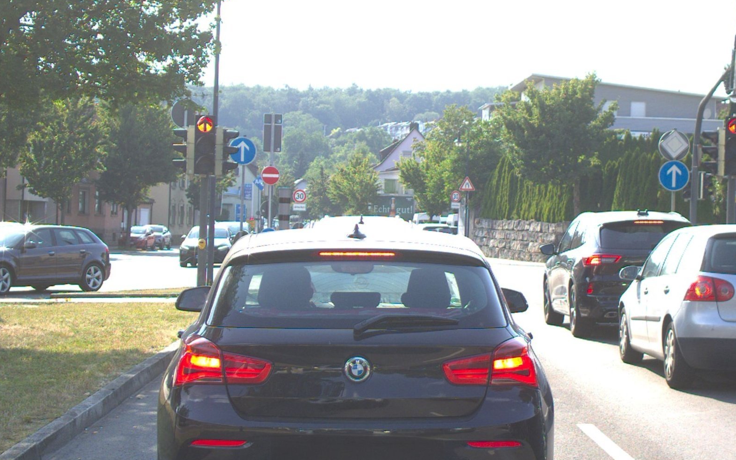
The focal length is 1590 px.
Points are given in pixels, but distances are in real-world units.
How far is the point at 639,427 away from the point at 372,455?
18.1ft

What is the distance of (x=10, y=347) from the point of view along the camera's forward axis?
16.5m

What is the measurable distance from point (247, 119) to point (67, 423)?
24.0 m

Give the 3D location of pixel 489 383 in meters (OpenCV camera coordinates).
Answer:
(0.50, 0.63, 6.61)

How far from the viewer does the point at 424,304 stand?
23.0ft

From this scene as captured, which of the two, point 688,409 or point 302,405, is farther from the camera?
point 688,409

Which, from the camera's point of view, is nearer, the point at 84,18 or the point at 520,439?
the point at 520,439

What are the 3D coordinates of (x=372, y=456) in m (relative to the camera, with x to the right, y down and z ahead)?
(0.02, 0.91, 6.45)

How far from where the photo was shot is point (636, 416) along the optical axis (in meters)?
12.3

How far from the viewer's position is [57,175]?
77.3 m

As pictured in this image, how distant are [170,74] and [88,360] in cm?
491

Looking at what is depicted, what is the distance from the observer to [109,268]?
3384cm

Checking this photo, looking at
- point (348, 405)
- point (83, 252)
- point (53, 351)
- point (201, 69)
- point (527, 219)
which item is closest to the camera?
point (348, 405)

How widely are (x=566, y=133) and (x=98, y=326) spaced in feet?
144

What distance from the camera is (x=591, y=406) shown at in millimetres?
12909

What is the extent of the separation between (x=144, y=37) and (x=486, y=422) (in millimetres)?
11966

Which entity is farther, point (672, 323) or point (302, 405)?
point (672, 323)

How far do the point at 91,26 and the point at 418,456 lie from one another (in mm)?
12601

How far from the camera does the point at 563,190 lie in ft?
230

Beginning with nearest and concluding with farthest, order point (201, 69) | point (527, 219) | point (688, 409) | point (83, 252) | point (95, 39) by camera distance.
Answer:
point (688, 409) → point (95, 39) → point (201, 69) → point (83, 252) → point (527, 219)

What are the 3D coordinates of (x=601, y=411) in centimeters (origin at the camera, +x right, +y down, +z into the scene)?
(185, 142, 1258)

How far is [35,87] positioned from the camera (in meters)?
17.2

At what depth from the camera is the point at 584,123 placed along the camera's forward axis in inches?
2468
